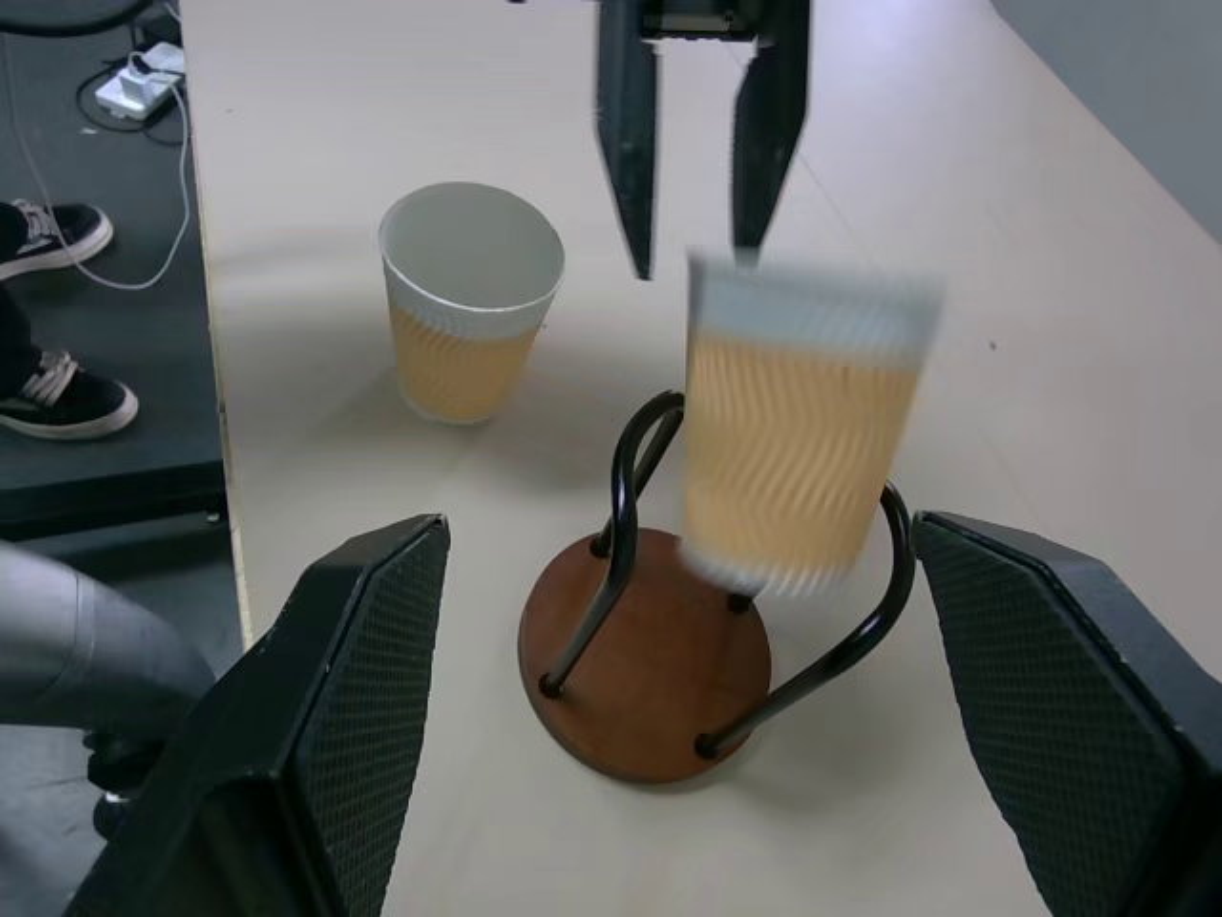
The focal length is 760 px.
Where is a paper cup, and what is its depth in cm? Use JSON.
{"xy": [472, 258], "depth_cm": 32.6}
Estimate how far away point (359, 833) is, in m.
0.069
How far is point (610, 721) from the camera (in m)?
0.285
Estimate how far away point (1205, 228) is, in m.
0.689
